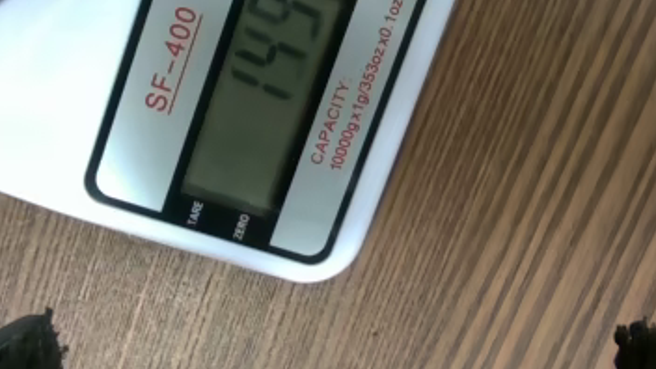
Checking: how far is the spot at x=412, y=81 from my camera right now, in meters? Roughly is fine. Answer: 0.13 meters
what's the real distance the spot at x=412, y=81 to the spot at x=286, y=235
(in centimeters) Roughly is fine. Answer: 4 centimeters
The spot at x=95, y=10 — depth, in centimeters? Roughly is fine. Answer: 12 centimeters
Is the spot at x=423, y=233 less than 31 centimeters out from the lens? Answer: Yes
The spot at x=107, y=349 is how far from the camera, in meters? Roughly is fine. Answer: 0.16 meters
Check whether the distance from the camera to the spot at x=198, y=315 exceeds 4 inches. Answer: Yes
